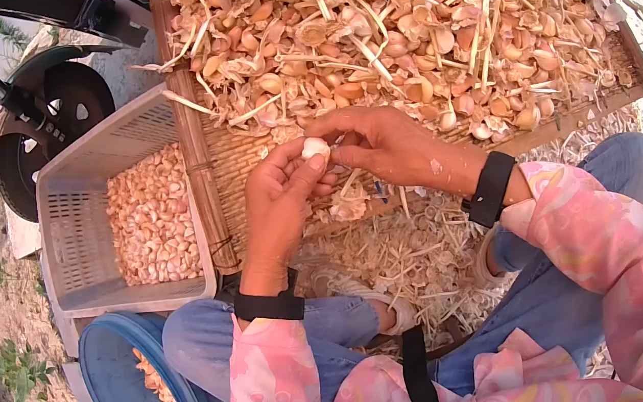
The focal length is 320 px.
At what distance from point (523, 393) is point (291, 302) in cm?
22.3

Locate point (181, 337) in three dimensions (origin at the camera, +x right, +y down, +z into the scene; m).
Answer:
(-0.190, 0.175, 0.360)

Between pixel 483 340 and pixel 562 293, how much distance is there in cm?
10.9

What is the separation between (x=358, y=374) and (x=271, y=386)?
13.7 cm

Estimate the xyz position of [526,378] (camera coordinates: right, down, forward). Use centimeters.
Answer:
(21.9, 18.4, 24.1)

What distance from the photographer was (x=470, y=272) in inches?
22.40

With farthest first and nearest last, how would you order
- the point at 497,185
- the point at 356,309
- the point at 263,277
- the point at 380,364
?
1. the point at 356,309
2. the point at 380,364
3. the point at 263,277
4. the point at 497,185

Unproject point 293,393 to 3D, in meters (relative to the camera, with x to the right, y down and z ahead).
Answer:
(-0.030, 0.182, 0.259)

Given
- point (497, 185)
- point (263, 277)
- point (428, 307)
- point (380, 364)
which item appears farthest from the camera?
point (428, 307)

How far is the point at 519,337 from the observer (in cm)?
26.6

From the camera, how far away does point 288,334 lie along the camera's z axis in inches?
10.32

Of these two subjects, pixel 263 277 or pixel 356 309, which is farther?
pixel 356 309

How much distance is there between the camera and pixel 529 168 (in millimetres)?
216

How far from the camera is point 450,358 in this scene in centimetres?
32.1

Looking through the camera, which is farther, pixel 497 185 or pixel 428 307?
pixel 428 307

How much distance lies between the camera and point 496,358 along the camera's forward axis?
0.242 m

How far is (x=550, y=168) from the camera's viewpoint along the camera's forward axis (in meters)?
0.212

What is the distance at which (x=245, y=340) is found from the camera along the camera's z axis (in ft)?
0.827

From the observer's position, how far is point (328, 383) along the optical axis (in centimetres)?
34.5

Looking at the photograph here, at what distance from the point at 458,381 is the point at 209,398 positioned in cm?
38.5

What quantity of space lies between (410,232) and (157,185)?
58.0 cm

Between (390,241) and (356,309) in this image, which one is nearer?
(356,309)

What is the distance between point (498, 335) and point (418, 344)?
0.375 feet
